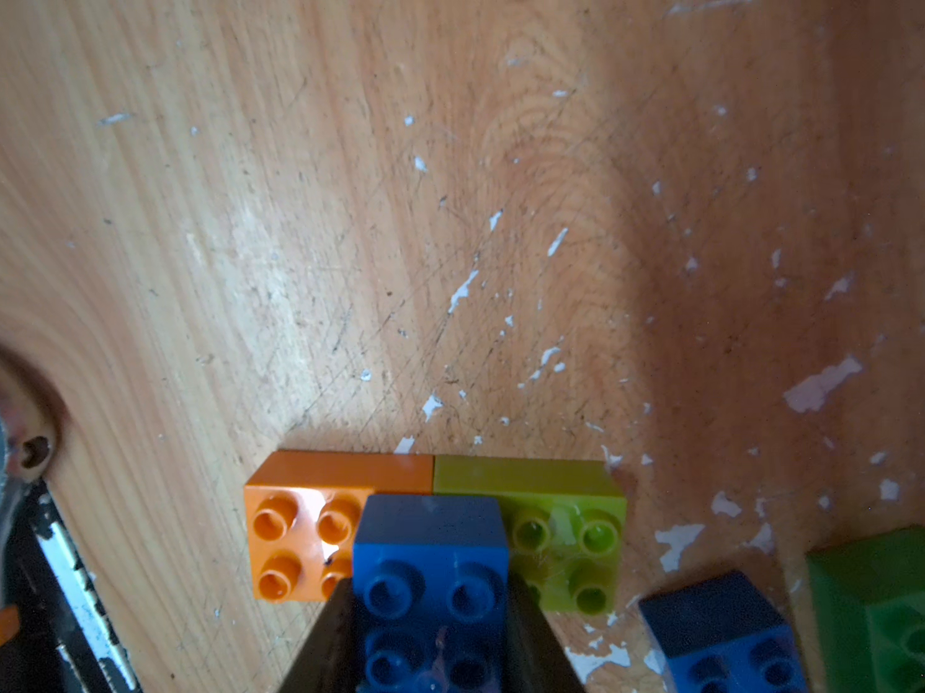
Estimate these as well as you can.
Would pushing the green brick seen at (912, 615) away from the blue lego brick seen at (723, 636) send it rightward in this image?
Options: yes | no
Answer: yes
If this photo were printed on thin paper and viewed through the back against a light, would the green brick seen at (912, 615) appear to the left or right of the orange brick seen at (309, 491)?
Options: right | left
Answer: left
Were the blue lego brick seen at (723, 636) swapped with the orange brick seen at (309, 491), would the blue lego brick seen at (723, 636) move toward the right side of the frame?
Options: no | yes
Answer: no
